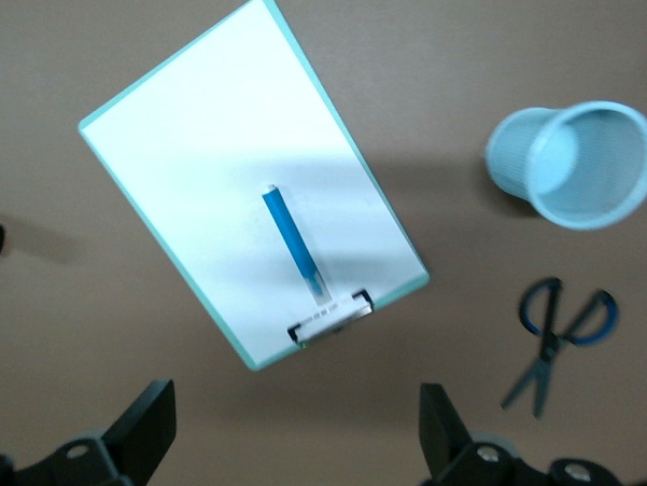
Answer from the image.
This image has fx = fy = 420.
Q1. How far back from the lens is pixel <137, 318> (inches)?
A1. 18.0in

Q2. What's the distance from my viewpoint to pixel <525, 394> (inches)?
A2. 17.9in

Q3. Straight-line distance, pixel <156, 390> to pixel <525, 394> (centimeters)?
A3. 43.9cm

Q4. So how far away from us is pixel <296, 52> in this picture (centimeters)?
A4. 37.2cm

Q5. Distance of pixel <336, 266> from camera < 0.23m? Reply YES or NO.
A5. NO

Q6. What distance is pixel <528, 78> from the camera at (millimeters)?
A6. 367mm

